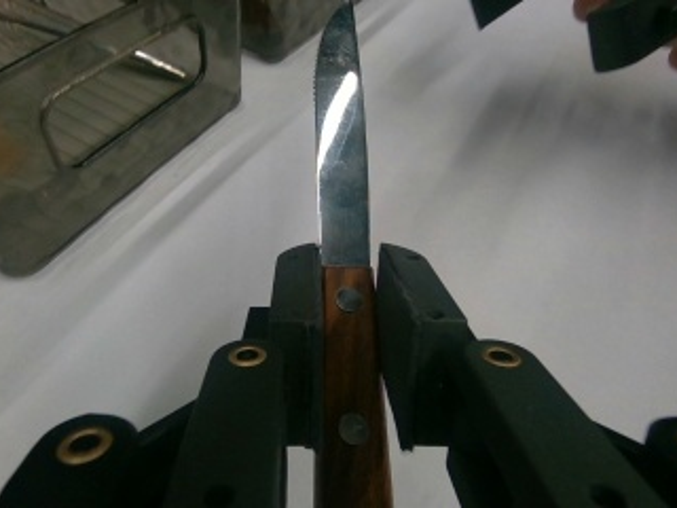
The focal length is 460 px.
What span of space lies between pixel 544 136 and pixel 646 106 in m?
0.09

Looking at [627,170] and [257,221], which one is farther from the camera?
[627,170]

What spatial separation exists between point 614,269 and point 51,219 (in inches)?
9.62

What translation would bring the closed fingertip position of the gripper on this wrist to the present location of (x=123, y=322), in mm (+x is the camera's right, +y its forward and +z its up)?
(-82, 53, -18)

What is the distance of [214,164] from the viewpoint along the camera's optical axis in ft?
0.73

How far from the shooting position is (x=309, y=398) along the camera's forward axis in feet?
0.25

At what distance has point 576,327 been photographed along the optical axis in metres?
0.20

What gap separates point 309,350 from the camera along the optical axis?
2.89 inches

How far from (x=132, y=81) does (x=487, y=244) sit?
0.21 m

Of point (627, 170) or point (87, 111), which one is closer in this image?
point (87, 111)

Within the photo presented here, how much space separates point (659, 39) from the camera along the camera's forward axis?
0.17m

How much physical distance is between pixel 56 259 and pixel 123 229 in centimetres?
2.9

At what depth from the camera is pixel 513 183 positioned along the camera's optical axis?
24.7 centimetres

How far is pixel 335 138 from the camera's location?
11.9cm

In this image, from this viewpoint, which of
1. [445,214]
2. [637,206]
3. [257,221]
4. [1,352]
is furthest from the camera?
[637,206]

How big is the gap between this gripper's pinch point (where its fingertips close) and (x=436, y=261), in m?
0.10

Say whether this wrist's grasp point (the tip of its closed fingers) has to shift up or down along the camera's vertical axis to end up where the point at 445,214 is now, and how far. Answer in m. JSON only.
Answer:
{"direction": "up", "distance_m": 0.026}

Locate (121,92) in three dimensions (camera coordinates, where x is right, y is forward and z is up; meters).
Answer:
(-0.118, 0.242, 0.088)

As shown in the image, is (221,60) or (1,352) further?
(221,60)

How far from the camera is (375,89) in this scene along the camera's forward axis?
28.0 centimetres

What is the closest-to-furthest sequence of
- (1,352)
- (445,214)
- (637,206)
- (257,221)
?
(1,352) < (257,221) < (445,214) < (637,206)

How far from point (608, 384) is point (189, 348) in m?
0.16

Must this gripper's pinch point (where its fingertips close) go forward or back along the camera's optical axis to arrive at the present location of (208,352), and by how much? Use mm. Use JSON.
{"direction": "forward", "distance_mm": 52}

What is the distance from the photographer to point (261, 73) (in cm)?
27.4

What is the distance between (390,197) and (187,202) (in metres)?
0.10

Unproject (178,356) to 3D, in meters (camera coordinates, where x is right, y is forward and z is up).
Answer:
(-0.058, 0.163, -0.037)

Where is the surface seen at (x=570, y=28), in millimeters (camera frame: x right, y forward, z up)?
(177, 363, 173)
